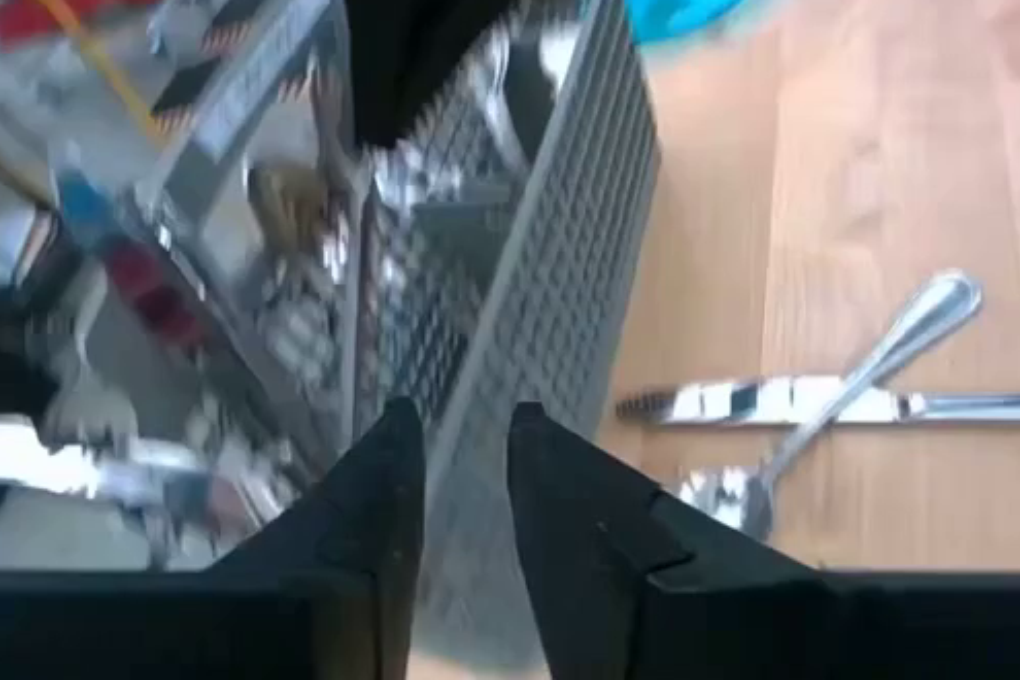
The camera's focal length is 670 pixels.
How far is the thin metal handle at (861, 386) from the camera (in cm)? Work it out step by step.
True size ~ 12.2 cm
Endpoints: (766, 482), (970, 278)
Size in pixels = sqrt((970 - 766)**2 + (482 - 278)**2) = 288 px
Depth = focal length * true size / size in pixels = 670 * 12.2 / 288 = 28.4 cm
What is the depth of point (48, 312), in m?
2.40
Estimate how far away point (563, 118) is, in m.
0.26
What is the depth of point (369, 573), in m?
0.06
